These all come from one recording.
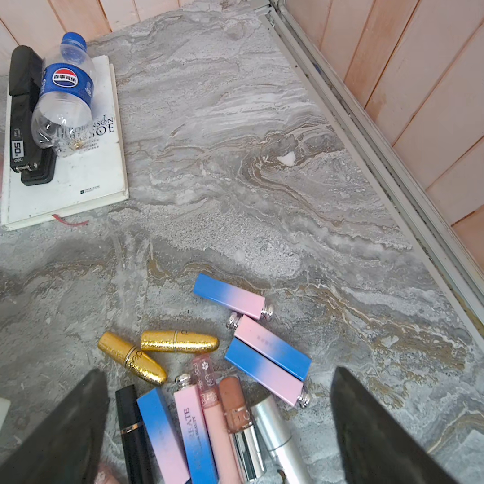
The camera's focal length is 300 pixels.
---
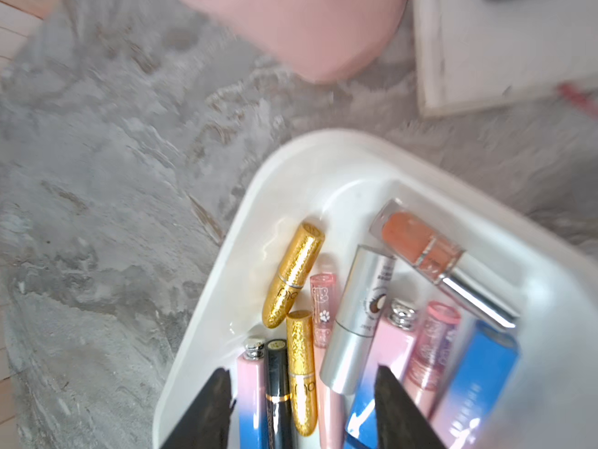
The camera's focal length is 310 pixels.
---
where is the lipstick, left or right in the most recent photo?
right
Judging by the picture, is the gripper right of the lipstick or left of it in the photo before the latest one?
right
